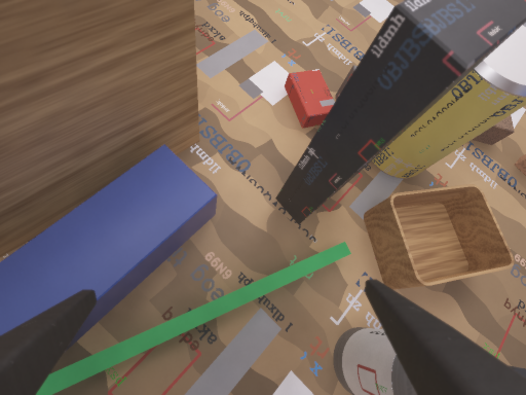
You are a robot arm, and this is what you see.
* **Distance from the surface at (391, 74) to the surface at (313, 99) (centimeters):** 17.1 cm
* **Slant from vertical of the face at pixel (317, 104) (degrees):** 90°
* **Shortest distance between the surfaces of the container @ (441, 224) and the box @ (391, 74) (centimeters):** 3.0 cm
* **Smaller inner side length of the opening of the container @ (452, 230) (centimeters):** 6.4 cm
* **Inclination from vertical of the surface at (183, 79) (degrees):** 0°
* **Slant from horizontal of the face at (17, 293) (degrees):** 0°
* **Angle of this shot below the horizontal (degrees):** 66°
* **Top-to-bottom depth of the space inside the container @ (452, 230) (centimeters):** 3.9 cm
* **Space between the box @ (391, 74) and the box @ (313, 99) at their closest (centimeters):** 3.9 cm
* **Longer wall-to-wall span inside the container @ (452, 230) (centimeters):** 8.3 cm
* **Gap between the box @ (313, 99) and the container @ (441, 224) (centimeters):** 9.3 cm
